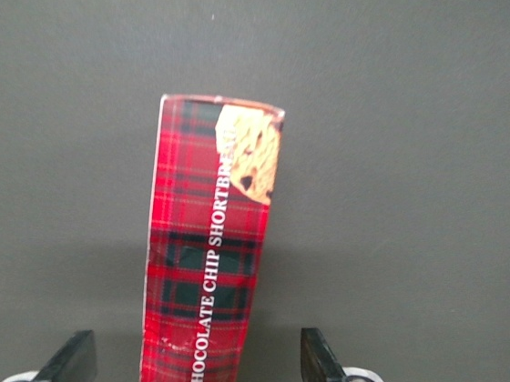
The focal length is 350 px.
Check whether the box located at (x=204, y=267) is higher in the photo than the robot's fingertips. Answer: Yes.
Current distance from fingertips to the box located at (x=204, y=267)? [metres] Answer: 0.040 m.
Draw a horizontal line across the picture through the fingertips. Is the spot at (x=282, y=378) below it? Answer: Yes.
